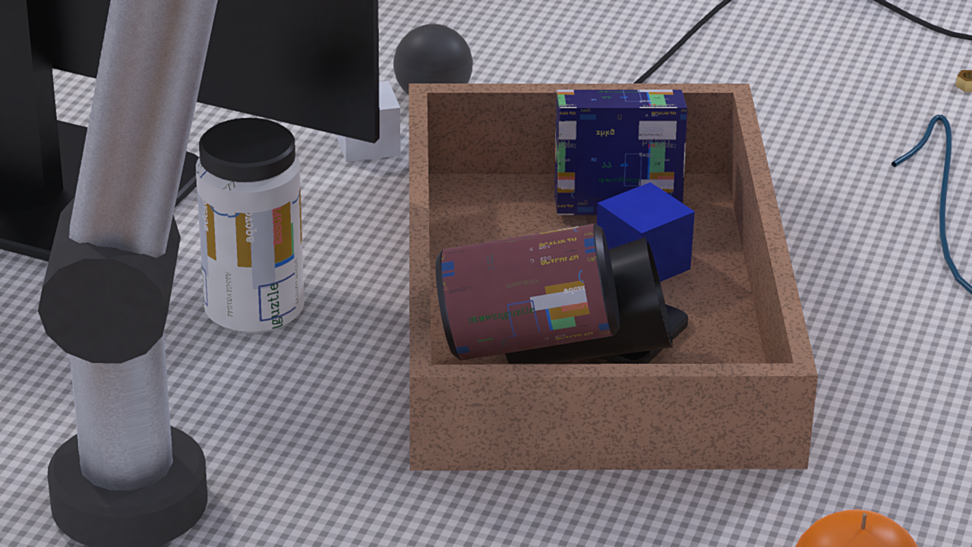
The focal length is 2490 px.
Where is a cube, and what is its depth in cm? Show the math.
Pixel: (651, 222)
Endpoints: (605, 200), (691, 254)
Size in pixels = √((691 − 605)² + (254 − 200)²) = 102 px
True size ≈ 7.4 cm
Depth = focal length × true size ÷ size in pixels = 2490 × 7.4 ÷ 102 = 180.6 cm
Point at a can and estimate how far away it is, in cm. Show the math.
Pixel: (527, 292)
Endpoints: (440, 307), (613, 278)
Size in pixels = √((613 − 440)² + (307 − 278)²) = 175 px
True size ≈ 11.3 cm
Depth = focal length × true size ÷ size in pixels = 2490 × 11.3 ÷ 175 = 160.8 cm
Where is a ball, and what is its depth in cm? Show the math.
Pixel: (432, 57)
Endpoints: (393, 64), (469, 49)
Size in pixels = √((469 − 393)² + (64 − 49)²) = 77 px
True size ≈ 6.2 cm
Depth = focal length × true size ÷ size in pixels = 2490 × 6.2 ÷ 77 = 200.5 cm
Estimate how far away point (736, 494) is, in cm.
160.2
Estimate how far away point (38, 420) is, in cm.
165.7
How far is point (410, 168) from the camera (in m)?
1.790
